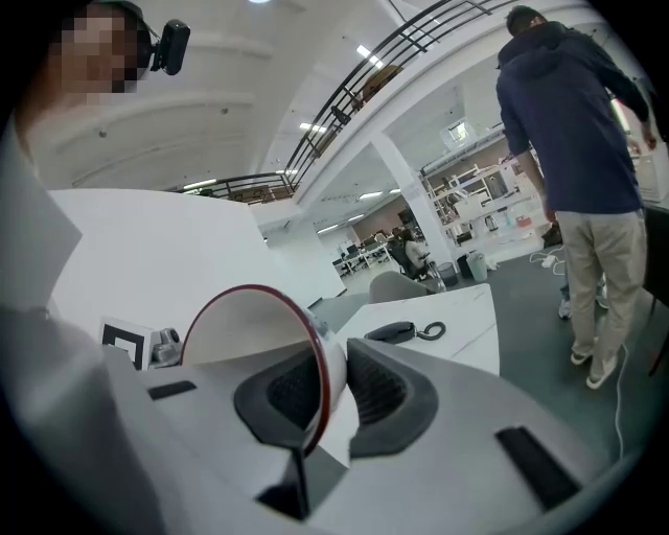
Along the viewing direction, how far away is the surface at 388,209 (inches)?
218.0 in, roughly.
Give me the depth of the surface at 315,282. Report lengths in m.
Maybe 4.802 m.
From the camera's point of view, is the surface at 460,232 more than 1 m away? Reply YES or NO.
YES
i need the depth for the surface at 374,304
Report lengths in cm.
Estimated at 91.5 cm.
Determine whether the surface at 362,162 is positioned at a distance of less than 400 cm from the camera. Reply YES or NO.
YES
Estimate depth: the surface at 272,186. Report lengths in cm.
Maybe 355.6 cm.
